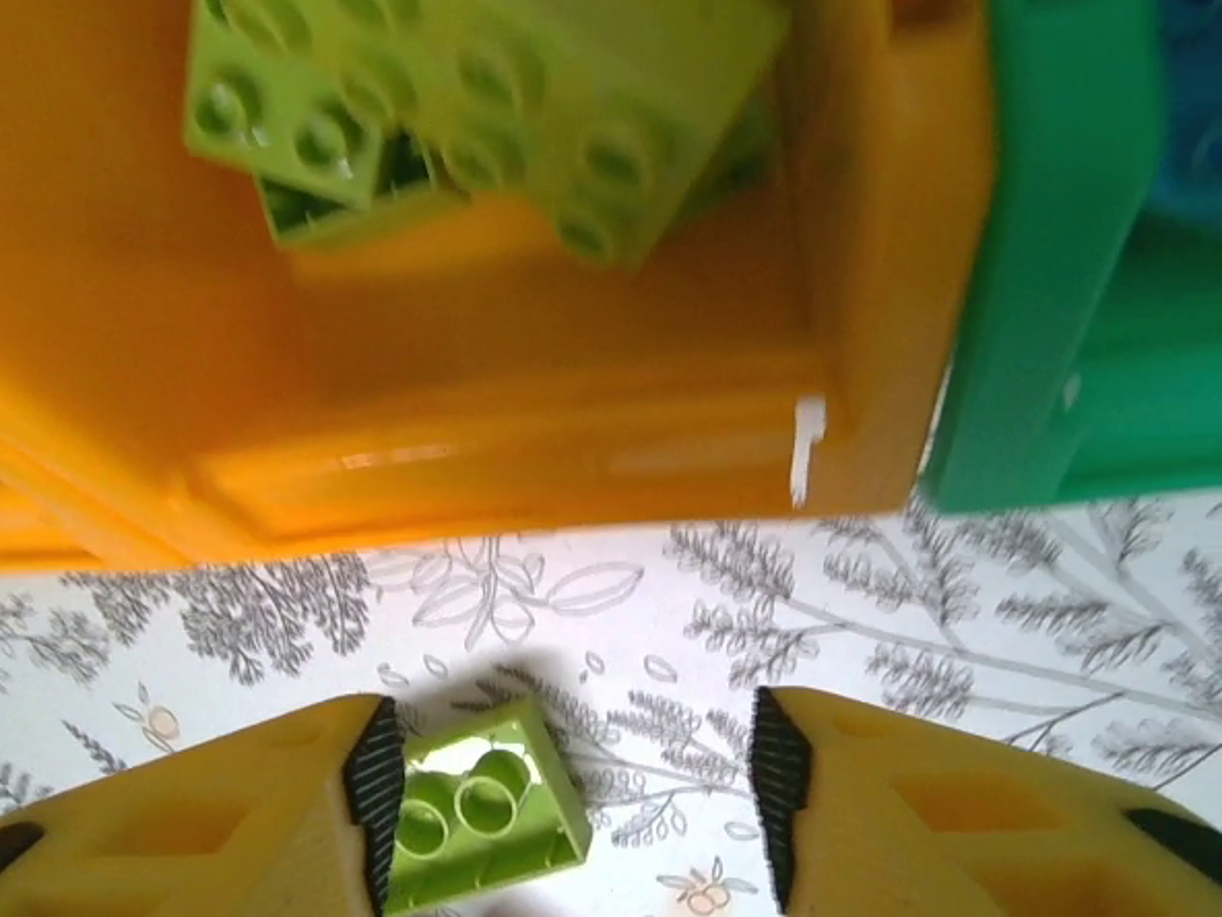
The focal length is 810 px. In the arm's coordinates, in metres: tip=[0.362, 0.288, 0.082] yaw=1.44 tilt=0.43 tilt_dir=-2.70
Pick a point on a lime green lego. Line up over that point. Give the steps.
Lime green lego: pixel (494, 818)
Where the gripper would land: (654, 573)
Error right in the image ≈ -0.031 m
Error up in the image ≈ -0.049 m
Image right, in the arm's axes = (cos(yaw), sin(yaw)) = (cos(1.44), sin(1.44)) = (0.130, 0.991)
Image up, in the arm's axes = (-sin(yaw), cos(yaw)) = (-0.991, 0.130)
Move = error right × image right + error up × image up = -0.031 × (0.130, 0.991) + (-0.049) × (-0.991, 0.130) = (0.045, -0.037) m
New position = tip + move = (0.362, 0.288) + (0.045, -0.037) = (0.407, 0.251) m
Distance to move = √(0.045² + (-0.037)²) = 0.058 m
Lined up to begin with (within 0.02 m)? 0.058 ≥ 0.02, so no
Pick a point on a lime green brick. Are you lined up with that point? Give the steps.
Lime green brick: pixel (265, 112)
Where the gripper would land: (654, 573)
Error right in the image ≈ -0.052 m
Error up in the image ≈ 0.080 m
Image right, in the arm's axes = (cos(yaw), sin(yaw)) = (cos(1.44), sin(1.44)) = (0.130, 0.991)
Image up, in the arm's axes = (-sin(yaw), cos(yaw)) = (-0.991, 0.130)
Move = error right × image right + error up × image up = -0.052 × (0.130, 0.991) + 0.080 × (-0.991, 0.130) = (-0.086, -0.041) m
New position = tip + move = (0.362, 0.288) + (-0.086, -0.041) = (0.276, 0.247) m
Distance to move = √((-0.086)² + (-0.041)²) = 0.095 m
Lined up (within 0.02 m)? 0.095 ≥ 0.02, so no
